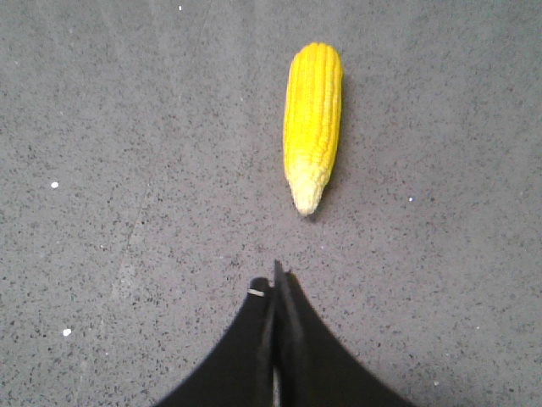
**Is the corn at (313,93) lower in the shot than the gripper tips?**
No.

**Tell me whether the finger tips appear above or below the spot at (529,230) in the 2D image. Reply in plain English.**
In the 2D image, the finger tips are below the spot at (529,230).

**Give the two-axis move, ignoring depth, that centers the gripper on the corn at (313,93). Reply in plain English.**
In the plane perpendicular to the gripper's axis, the tool must move to align with the corn at (313,93) by 1.3 in right and 1.0 in up.

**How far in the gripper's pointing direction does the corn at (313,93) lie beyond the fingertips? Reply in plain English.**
The axial distance from the jaws to the corn at (313,93) is 10.4 in.

